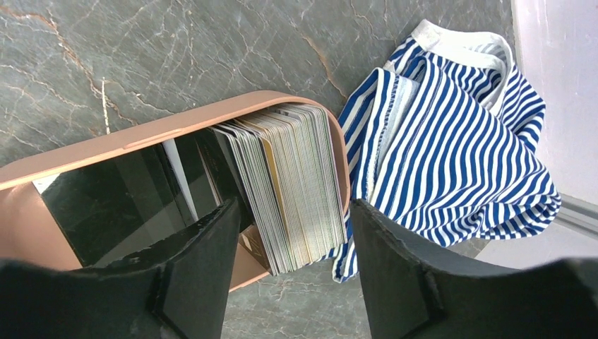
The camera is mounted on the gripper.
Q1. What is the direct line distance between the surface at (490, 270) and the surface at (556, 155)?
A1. 41.8 cm

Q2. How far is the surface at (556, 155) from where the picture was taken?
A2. 37.2 cm

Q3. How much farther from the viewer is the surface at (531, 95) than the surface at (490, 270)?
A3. 23.4 cm

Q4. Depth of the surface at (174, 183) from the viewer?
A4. 17.2 cm

